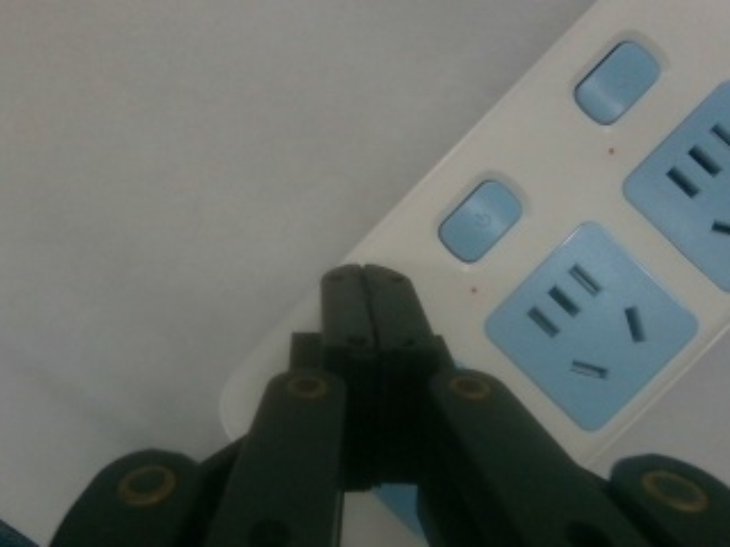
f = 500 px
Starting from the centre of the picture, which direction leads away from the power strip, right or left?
Left.

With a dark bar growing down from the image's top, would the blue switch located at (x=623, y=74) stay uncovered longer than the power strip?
No.

